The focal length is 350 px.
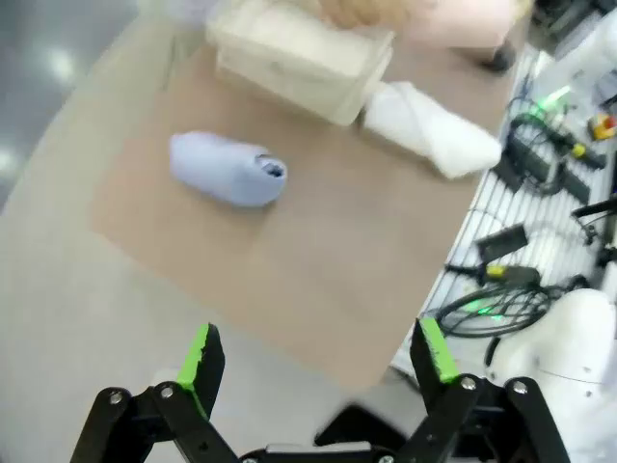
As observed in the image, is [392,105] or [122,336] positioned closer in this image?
[392,105]

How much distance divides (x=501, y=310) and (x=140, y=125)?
0.835 metres

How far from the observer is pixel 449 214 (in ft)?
1.936

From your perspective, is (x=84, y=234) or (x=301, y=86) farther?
(x=84, y=234)

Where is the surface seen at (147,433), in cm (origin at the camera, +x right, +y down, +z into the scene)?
(-5.1, 6.3, 9.1)

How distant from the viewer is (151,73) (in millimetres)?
1461

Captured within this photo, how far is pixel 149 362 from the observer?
132.5cm

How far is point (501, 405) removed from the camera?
0.282 ft

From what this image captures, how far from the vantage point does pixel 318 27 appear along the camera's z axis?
0.613 meters

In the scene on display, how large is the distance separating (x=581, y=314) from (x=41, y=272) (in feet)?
6.249

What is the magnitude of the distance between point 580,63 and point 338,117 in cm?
72.5

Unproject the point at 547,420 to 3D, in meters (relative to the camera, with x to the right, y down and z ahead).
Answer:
(0.067, 0.051, 0.071)

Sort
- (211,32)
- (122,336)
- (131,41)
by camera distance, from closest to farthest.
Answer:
(211,32)
(122,336)
(131,41)

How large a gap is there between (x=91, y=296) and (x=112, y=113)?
863mm

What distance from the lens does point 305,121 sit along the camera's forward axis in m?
0.587

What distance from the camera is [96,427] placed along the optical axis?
75 millimetres

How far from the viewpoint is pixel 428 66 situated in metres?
0.628

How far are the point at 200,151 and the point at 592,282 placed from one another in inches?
40.89

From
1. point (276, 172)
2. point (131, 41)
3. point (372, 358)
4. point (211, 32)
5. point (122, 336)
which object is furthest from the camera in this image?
point (131, 41)

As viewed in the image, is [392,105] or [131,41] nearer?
[392,105]

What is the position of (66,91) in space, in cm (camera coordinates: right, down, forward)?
(-128.1, -76.4, 142.8)

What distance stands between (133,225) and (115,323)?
1.035 metres

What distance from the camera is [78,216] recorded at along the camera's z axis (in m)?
1.363
